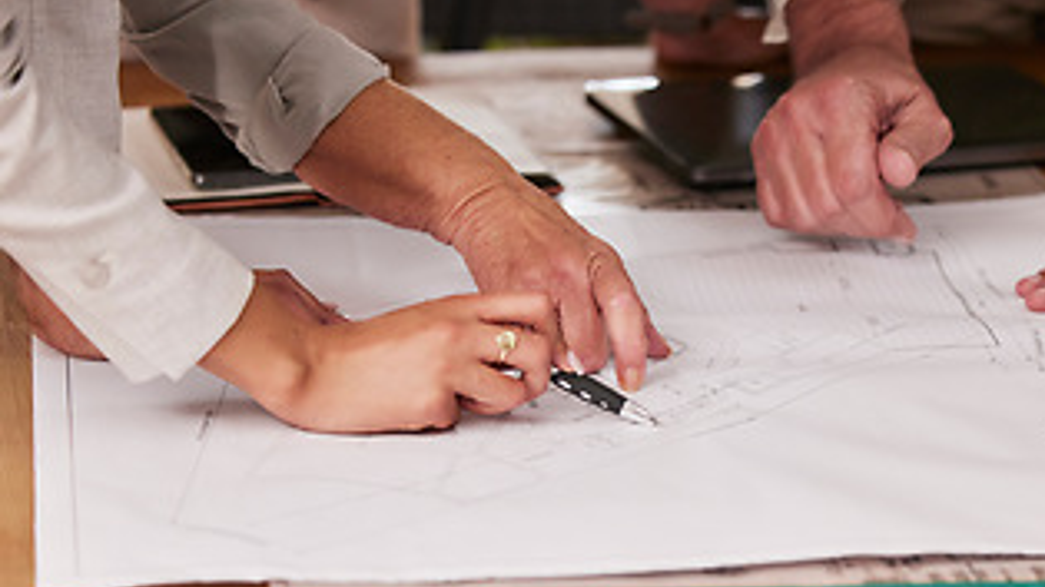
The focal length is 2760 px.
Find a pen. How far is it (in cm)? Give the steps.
Location: (602, 396)
Edge pixels: (552, 376), (655, 422)
Size in pixels = sqrt((655 - 552)^2 + (422 - 376)^2) = 113 px
True size: about 5.5 cm
Depth = focal length * true size / size in pixels = 2760 * 5.5 / 113 = 134.3 cm
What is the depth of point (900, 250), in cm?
160.3
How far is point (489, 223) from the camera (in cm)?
144.6
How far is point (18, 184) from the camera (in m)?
1.218
